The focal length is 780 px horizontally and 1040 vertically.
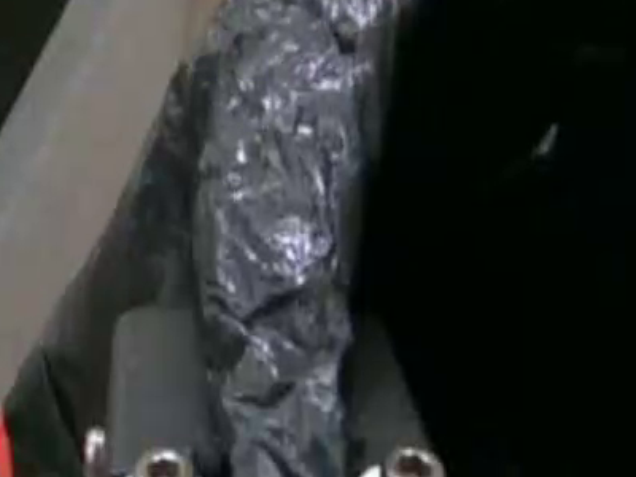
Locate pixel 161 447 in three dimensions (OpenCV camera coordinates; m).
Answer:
(-0.020, 0.020, 0.096)

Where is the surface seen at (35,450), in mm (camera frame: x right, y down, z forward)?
(-62, 35, 161)

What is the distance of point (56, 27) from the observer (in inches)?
24.03

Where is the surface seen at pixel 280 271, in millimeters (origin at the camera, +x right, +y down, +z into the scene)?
(-5, 3, 100)

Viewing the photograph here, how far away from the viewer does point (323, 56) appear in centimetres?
11.4

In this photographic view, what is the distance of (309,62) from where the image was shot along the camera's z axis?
11.3 centimetres

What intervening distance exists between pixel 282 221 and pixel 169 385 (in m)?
0.023

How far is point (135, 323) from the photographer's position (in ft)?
0.373

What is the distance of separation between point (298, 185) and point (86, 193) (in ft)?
1.743

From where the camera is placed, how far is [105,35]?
633mm

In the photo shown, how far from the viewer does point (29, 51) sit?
0.566 m

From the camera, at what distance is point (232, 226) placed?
4.02 inches

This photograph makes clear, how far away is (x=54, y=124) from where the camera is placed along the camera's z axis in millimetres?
554

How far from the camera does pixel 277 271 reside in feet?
0.329
